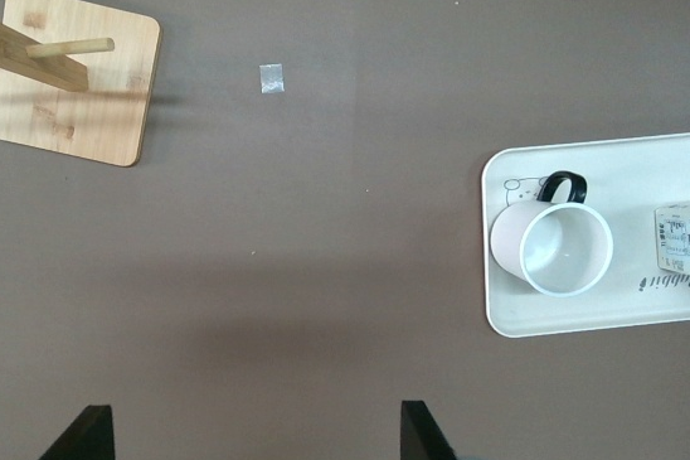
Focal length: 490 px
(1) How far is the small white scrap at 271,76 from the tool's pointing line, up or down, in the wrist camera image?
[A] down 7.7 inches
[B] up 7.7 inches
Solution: B
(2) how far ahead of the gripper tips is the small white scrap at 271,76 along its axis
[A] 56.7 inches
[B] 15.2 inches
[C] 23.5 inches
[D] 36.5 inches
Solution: B
